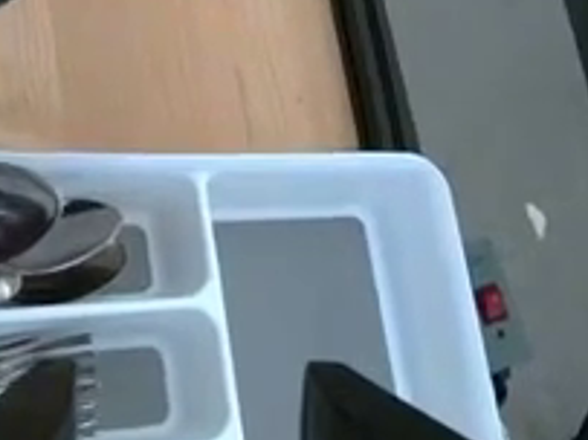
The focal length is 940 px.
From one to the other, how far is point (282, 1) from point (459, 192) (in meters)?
1.210

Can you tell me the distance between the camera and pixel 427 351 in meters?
0.469

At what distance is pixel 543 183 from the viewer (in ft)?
5.851

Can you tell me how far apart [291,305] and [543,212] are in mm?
1376

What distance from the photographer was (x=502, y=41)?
1837 millimetres

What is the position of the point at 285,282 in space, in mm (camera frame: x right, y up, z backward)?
(-6, -30, -460)

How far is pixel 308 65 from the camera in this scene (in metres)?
0.511

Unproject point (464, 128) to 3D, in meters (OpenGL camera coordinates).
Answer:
(0.286, 0.159, -1.736)

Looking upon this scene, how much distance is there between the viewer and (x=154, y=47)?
469mm

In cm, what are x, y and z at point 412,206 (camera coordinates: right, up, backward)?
(5.4, 0.6, -46.9)

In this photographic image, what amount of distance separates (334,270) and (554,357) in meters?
1.296

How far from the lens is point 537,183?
1.779 metres

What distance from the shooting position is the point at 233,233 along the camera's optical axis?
452 millimetres

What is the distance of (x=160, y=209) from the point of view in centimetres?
40.9

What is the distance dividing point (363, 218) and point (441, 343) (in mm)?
71

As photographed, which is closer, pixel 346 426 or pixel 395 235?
pixel 346 426

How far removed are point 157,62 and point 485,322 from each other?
0.454m

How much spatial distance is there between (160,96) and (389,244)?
13.4 centimetres

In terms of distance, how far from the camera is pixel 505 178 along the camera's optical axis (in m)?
1.747
